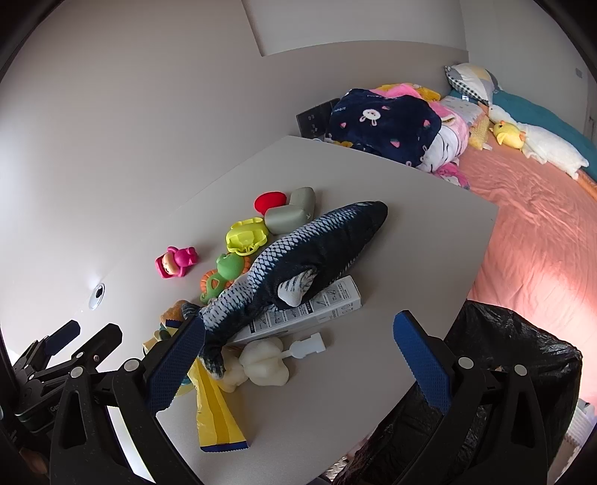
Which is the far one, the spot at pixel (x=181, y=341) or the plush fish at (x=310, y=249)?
The plush fish at (x=310, y=249) is further away.
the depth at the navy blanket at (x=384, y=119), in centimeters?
Approximately 42.7 cm.
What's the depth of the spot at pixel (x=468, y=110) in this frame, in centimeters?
I'd estimate 83.7 cm.
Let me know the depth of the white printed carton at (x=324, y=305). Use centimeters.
Its depth is about 19.6 cm.
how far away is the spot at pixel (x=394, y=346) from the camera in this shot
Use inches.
I'd say 7.1 in.
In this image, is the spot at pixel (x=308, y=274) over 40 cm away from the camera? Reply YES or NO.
NO
